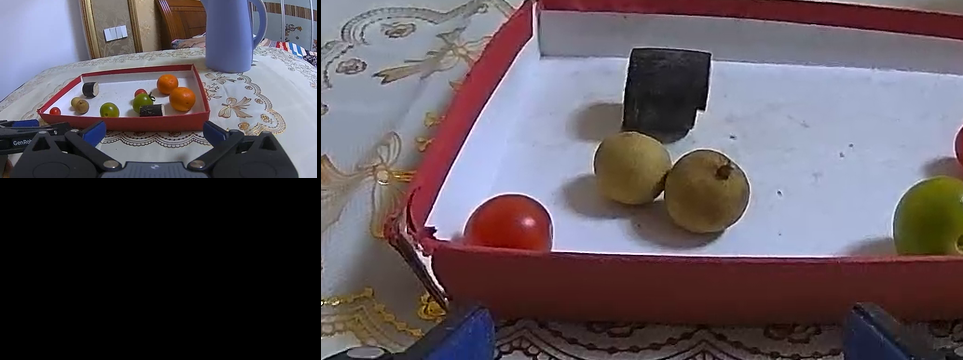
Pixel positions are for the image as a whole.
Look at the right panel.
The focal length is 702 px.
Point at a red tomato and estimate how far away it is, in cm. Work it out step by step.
Location: (510, 224)
Edges: (467, 218), (552, 225)
Size in pixels = √((552 − 467)² + (225 − 218)²) = 85 px
Actual size ≈ 2.6 cm
Distance = focal length × actual size / size in pixels = 702 × 2.6 / 85 = 21.5 cm
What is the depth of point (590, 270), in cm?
18.3
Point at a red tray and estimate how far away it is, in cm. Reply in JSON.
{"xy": [863, 279], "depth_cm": 18.0}
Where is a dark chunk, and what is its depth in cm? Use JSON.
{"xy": [667, 91], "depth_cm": 27.5}
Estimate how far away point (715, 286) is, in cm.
18.5
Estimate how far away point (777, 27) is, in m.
0.34
